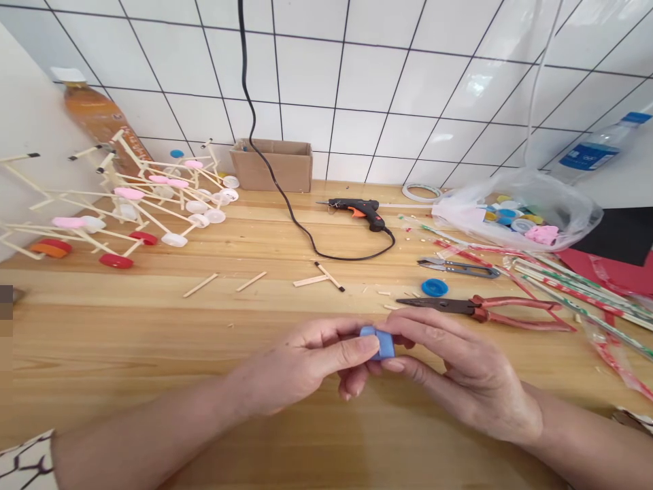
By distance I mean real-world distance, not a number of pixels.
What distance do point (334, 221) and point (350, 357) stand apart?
29.6cm

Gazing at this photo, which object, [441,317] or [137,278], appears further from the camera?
[137,278]

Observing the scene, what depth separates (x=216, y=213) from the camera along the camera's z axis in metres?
0.36

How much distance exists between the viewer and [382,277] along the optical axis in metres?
0.31

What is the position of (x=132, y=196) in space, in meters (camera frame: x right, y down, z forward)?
(-0.254, -0.085, 0.278)

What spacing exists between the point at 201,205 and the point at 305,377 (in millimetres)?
371

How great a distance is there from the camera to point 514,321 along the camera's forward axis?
25.6cm

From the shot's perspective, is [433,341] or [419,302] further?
[419,302]

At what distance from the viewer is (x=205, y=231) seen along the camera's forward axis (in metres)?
0.36

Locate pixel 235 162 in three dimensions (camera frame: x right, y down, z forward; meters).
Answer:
(-0.168, -0.203, 0.392)

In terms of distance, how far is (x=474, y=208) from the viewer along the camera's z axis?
1.368 ft

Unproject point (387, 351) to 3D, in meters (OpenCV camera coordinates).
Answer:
(0.046, 0.107, 0.161)

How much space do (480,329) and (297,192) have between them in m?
0.43

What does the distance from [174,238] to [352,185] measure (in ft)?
1.28

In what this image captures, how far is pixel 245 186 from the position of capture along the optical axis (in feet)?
1.44

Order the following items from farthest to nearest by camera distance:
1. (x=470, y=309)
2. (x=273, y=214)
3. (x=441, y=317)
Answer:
1. (x=273, y=214)
2. (x=470, y=309)
3. (x=441, y=317)

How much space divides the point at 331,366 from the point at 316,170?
0.50m

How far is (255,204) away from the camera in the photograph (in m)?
0.43

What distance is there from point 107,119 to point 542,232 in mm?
750

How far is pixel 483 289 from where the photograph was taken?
1.027 ft

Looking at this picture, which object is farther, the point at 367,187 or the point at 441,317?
the point at 367,187

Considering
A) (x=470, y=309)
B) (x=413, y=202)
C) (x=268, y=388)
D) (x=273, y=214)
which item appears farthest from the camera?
(x=413, y=202)

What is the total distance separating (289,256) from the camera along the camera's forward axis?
32.5 cm
